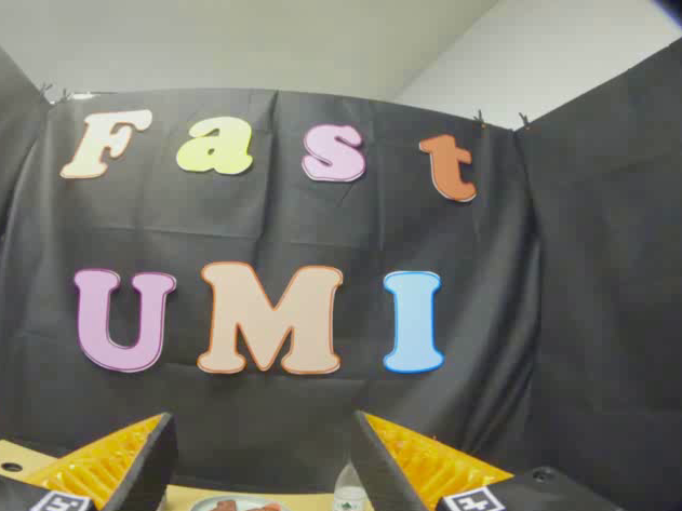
**Question:** Need depth of the surface at (223, 259) from the camera.
(a) 29.8 cm
(b) 51.6 cm
(c) 89.6 cm
(d) 155.4 cm
**Answer:** (c) 89.6 cm

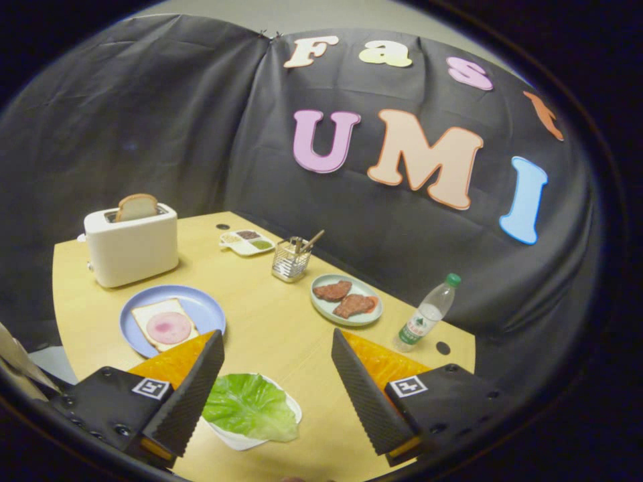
**Question:** Need depth of the blue plate at pixel (201, 310) from the camera.
(a) 8.8 cm
(b) 37.7 cm
(c) 18.2 cm
**Answer:** (b) 37.7 cm

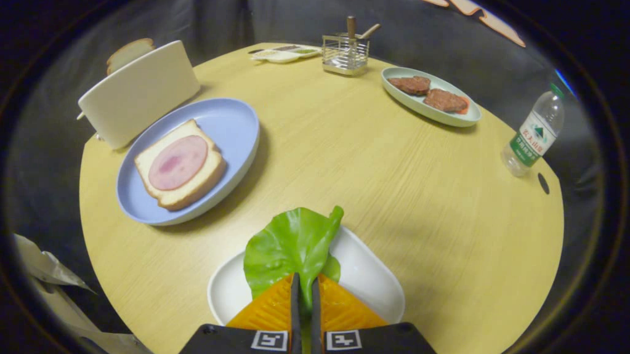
**Question:** Need depth of the round wooden table at pixel (342, 155) from the camera.
(a) 86.5 cm
(b) 45.2 cm
(c) 23.7 cm
(d) 12.4 cm
**Answer:** (c) 23.7 cm

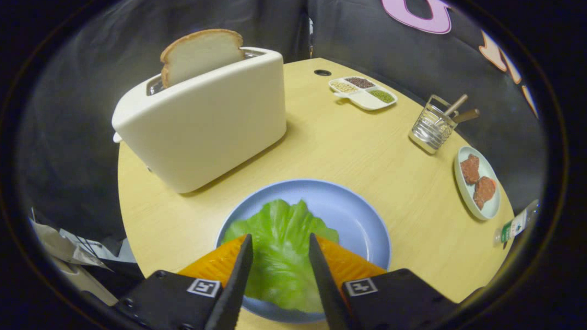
**Question:** Need depth of the plate at pixel (353, 217) from the camera.
(a) 45.3 cm
(b) 21.1 cm
(c) 97.0 cm
**Answer:** (b) 21.1 cm

